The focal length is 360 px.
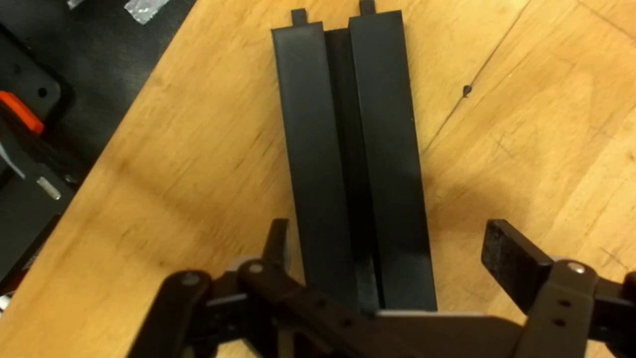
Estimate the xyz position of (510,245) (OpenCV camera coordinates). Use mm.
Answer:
(73, 25, 139)

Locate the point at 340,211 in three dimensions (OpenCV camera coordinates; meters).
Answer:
(0.010, 0.015, 0.182)

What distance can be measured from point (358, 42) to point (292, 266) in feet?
0.40

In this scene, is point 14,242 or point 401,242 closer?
point 401,242

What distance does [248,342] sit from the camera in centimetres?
11.4

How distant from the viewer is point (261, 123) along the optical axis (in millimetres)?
194

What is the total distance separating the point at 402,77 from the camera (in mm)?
178

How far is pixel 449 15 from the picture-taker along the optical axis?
189 mm

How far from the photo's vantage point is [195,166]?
19.7 cm

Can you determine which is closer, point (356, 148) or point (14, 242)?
point (356, 148)

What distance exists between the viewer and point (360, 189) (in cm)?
18.6

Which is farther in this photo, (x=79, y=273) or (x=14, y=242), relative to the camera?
(x=14, y=242)

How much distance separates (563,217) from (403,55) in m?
0.12

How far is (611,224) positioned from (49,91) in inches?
14.74

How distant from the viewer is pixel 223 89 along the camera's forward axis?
0.19 m

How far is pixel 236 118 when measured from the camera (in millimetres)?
195

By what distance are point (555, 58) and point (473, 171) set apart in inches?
2.79

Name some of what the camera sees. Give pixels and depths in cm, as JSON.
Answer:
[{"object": "grooved black bar", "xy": [354, 159], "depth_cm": 18.5}]
